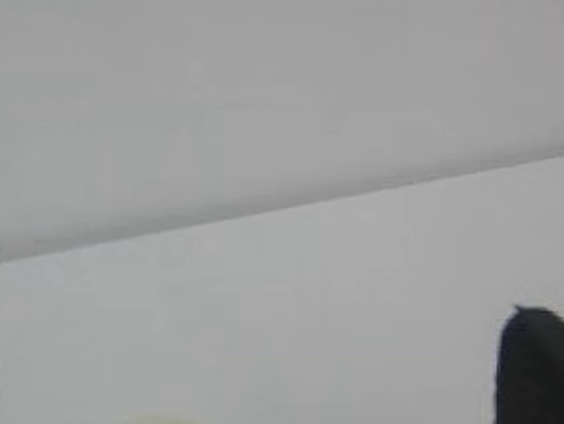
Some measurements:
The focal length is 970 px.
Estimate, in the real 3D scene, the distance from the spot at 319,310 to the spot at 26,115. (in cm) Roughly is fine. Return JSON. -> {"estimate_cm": 23}
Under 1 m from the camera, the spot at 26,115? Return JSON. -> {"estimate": true}
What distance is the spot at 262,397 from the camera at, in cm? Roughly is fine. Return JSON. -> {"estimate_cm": 57}
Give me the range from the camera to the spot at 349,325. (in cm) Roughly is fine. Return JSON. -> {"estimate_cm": 63}
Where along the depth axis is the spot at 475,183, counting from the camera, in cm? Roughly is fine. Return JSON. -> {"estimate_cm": 79}
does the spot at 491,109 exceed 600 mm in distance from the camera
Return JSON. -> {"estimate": true}
